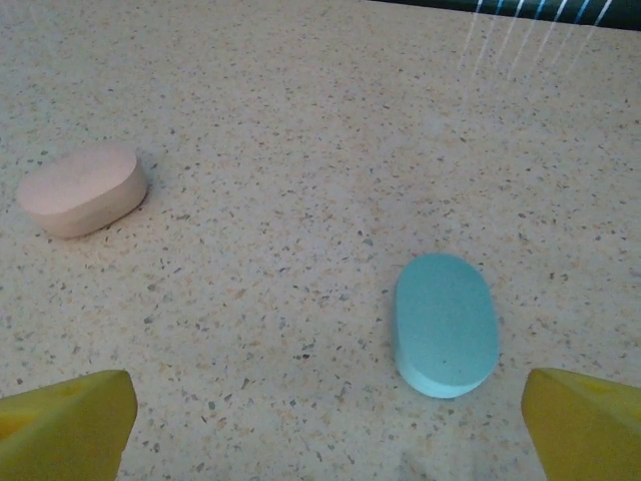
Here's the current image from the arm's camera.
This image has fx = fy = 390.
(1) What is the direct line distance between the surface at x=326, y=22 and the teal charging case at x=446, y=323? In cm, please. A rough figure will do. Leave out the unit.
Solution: 30
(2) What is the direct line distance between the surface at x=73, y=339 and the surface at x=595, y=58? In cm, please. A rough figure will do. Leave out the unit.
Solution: 41
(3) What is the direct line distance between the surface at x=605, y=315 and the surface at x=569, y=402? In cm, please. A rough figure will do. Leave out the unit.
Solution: 14
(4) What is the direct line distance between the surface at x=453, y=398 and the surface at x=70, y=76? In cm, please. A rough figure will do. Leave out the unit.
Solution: 33
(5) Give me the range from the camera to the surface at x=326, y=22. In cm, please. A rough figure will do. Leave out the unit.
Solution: 34
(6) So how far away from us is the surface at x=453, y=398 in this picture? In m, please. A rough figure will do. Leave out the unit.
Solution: 0.16
